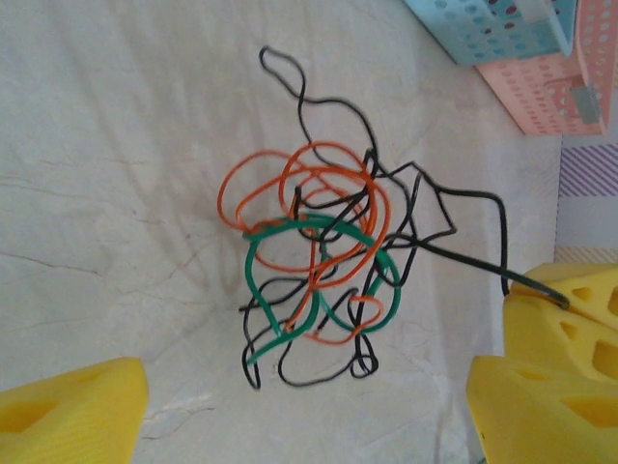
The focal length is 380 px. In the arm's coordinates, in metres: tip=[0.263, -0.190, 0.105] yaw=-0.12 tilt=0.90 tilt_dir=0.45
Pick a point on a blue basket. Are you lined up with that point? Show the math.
Blue basket: pixel (479, 31)
Spot straight below the gripper: (150, 318)
Gap right in the picture ≈ 0.227 m
Gap up in the picture ≈ 0.180 m
Picture right, in the arm's axes = (cos(yaw), sin(yaw)) = (cos(-0.12), sin(-0.12)) = (0.993, -0.120)
Picture up, in the arm's axes = (-sin(yaw), cos(yaw)) = (0.120, 0.993)
Move = gap right × picture right + gap up × picture up = 0.227 × (0.993, -0.120) + 0.180 × (0.120, 0.993) = (0.247, 0.151) m
Target = tip + move = (0.263, -0.190) + (0.247, 0.151) = (0.510, -0.039) m
Length of the move = √(0.247² + 0.151²) = 0.289 m
Lined up (within 0.02 m)? 0.289 ≥ 0.02, so no
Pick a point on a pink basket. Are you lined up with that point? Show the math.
Pink basket: pixel (554, 94)
Spot straight below the gripper: (150, 318)
Gap right in the picture ≈ 0.364 m
Gap up in the picture ≈ 0.162 m
Picture right, in the arm's axes = (cos(yaw), sin(yaw)) = (cos(-0.12), sin(-0.12)) = (0.993, -0.120)
Picture up, in the arm's axes = (-sin(yaw), cos(yaw)) = (0.120, 0.993)
Move = gap right × picture right + gap up × picture up = 0.364 × (0.993, -0.120) + 0.162 × (0.120, 0.993) = (0.381, 0.117) m
Target = tip + move = (0.263, -0.190) + (0.381, 0.117) = (0.644, -0.073) m
Length of the move = √(0.381² + 0.117²) = 0.399 m
Lined up (within 0.02 m)? 0.399 ≥ 0.02, so no
